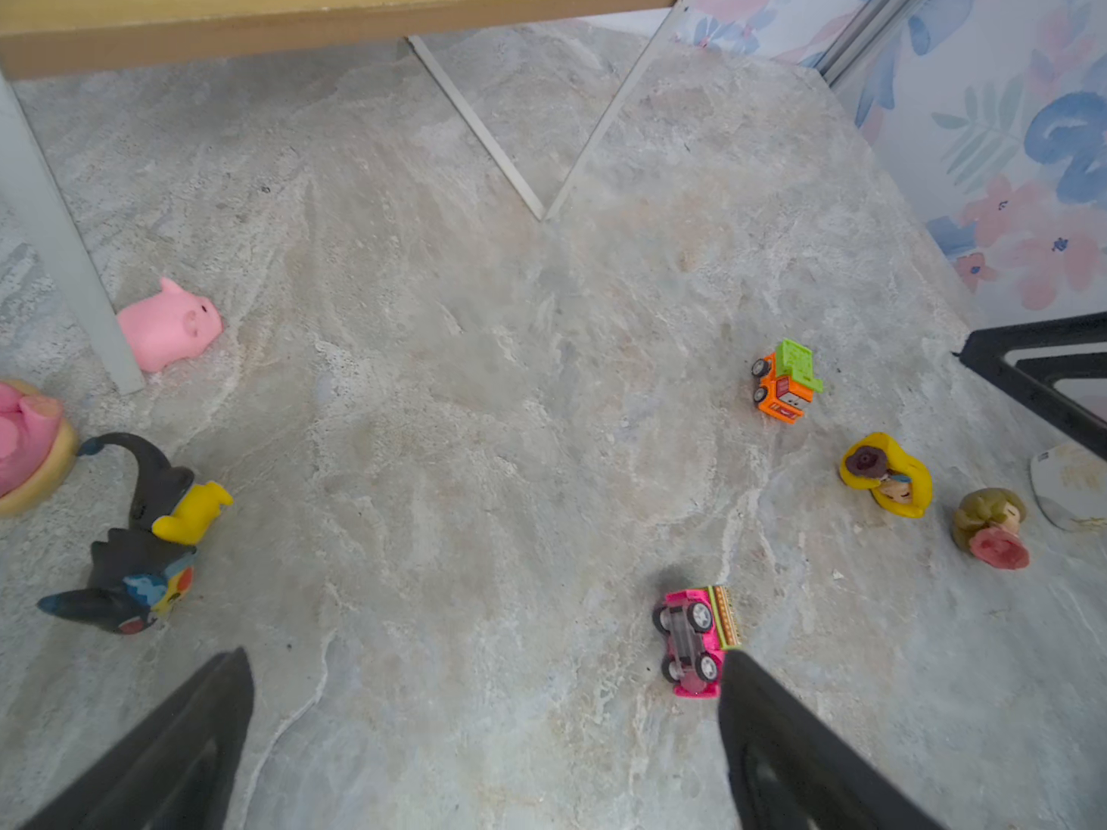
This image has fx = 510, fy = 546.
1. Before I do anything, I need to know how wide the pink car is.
35 millimeters
